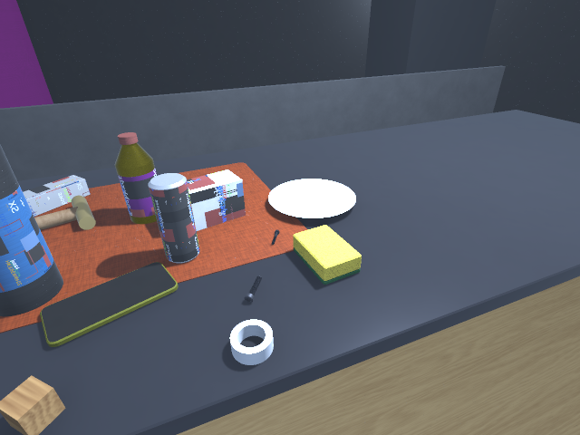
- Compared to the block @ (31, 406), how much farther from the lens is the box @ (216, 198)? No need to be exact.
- 30 centimeters
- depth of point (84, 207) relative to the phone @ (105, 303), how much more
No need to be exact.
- 20 centimeters
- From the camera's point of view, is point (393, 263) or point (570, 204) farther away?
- point (570, 204)
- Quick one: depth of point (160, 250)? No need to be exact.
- 56 centimeters
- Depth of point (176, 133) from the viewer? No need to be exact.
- 102 centimeters
